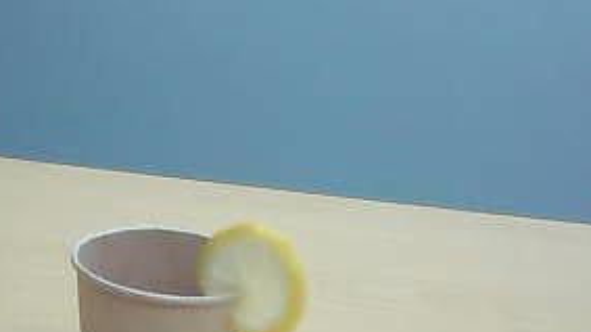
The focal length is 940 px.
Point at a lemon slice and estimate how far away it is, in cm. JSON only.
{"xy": [257, 282], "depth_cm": 36.1}
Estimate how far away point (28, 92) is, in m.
0.758
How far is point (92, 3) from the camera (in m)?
0.727
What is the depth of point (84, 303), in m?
0.377
